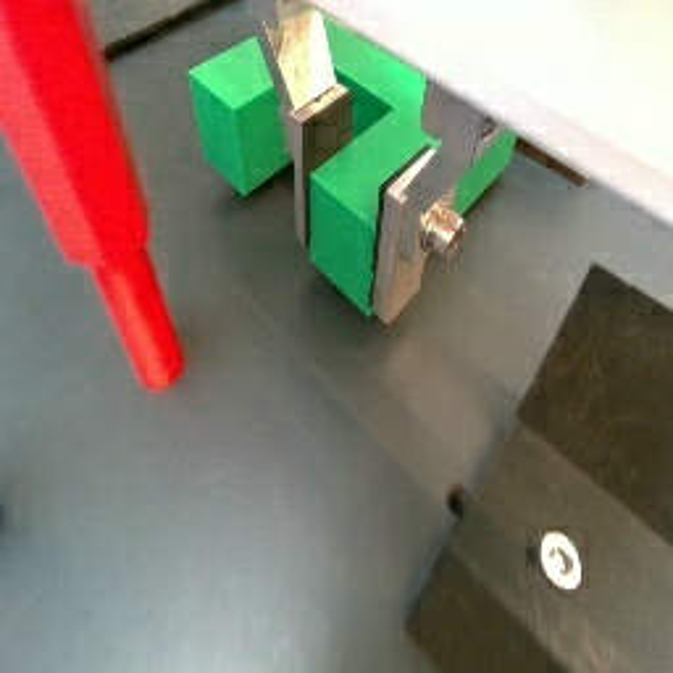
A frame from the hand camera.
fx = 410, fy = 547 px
Input: How far back from the lens is the surface at (177, 314)? A rough figure will do.
Output: 153 mm.
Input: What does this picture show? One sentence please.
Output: A metal two-jaw gripper is closed around part of a green blocky piece above a dark grey surface, with a red peg-like part at the left.
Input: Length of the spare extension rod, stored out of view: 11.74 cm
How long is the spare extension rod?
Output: 11.74 cm
Input: Of the two, the surface at (180, 285) and the surface at (424, 429), which is closest to the camera?
Output: The surface at (424, 429).
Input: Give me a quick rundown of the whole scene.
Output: Metal gripper fingers reach in from the top and hold one arm of a green angular part over a smooth dark grey surface. A red part with a narrower rounded tip comes in from the upper left, and a pale, out-of-focus edge covers the upper right. At the lower right there's a dark flat piece with a light-coloured round fastener in it.
